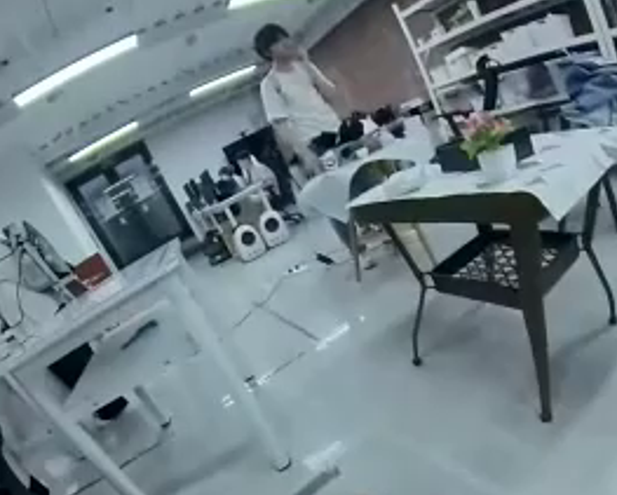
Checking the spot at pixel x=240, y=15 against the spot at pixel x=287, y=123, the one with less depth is the spot at pixel x=287, y=123.
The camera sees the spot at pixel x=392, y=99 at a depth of 5.16 m.
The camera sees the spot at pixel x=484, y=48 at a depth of 3.21 m.
